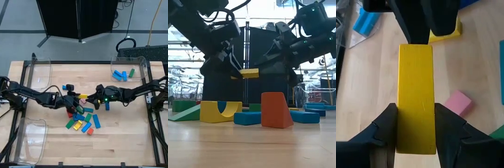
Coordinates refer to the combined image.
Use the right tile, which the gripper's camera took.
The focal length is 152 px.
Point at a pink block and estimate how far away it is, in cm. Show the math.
Pixel: (457, 101)
Endpoints: (450, 97), (468, 110)
Size in the image = √((468 - 450)² + (110 - 97)²) = 22 px
True size ≈ 2.7 cm
Depth = focal length × true size / size in the image = 152 × 2.7 / 22 = 18.7 cm
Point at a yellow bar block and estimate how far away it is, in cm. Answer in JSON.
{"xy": [416, 88], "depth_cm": 9.9}
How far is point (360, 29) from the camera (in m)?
0.394
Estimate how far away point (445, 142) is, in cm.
7.4
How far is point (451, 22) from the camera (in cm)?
8.5
